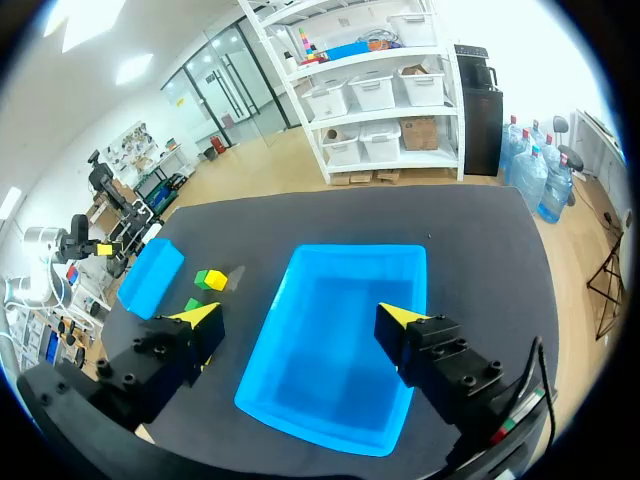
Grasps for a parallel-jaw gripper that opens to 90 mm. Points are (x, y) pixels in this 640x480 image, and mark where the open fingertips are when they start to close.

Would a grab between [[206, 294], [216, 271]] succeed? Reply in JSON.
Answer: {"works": true}

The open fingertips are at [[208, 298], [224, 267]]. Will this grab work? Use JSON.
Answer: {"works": true}

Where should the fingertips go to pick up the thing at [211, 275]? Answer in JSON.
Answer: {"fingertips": [[207, 296], [219, 270]]}

